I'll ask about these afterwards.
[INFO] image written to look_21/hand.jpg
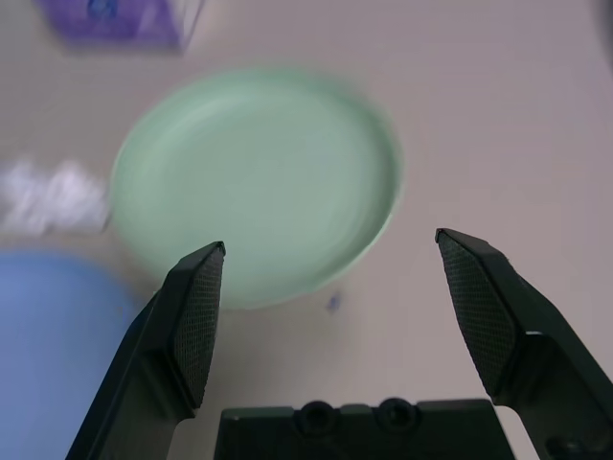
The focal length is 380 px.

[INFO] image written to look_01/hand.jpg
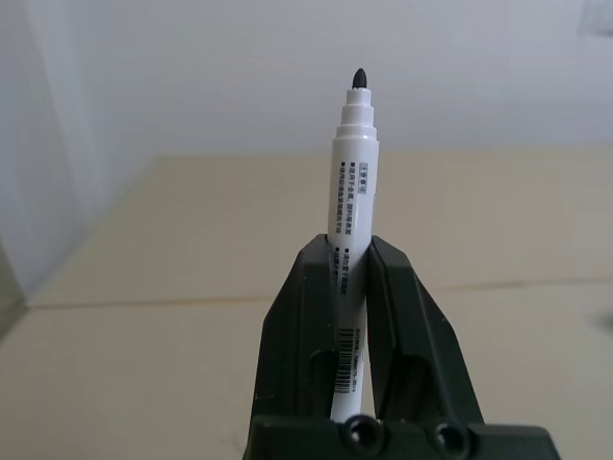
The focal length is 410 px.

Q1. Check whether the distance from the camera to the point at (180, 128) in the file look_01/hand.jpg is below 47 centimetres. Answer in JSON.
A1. {"estimate": false}

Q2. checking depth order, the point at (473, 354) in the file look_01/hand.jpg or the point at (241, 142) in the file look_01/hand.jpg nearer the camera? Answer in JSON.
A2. {"estimate": "point at (473, 354) in the file look_01/hand.jpg"}

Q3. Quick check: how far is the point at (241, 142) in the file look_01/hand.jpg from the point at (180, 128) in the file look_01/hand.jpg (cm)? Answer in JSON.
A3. {"estimate_cm": 12.0}

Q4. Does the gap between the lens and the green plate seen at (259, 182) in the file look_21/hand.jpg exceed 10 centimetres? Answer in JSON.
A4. {"estimate": true}

